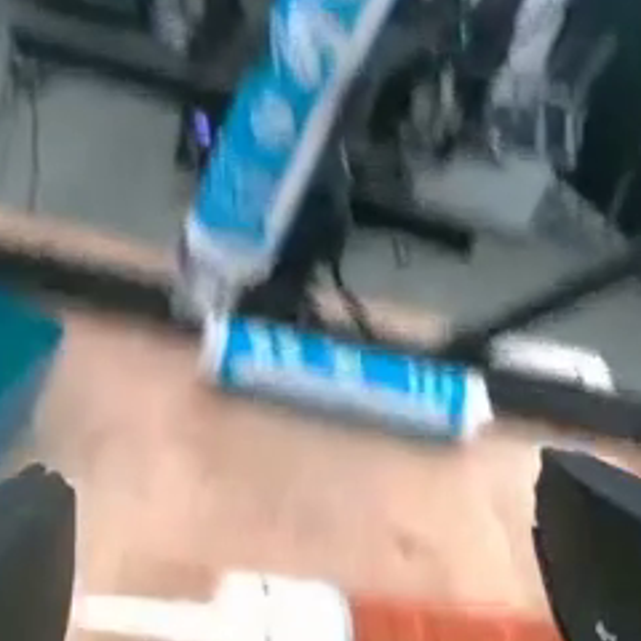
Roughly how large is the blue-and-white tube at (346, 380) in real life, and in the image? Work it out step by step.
Actual span ≈ 21.6 cm
Edge pixels: (204, 348), (488, 412)
Span in the image = √((488 - 204)² + (412 - 348)²) = 291 px
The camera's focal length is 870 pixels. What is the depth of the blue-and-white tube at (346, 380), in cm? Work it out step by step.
Depth = focal length · actual span / span in the image = 870 · 21.6 / 291 = 64.6 cm
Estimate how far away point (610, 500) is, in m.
0.087
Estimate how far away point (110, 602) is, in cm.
42.9
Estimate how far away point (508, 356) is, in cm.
79.9
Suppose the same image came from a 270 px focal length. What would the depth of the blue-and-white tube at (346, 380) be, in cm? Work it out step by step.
Depth = focal length · actual span / span in the image = 270 · 21.6 / 291 = 20.0 cm
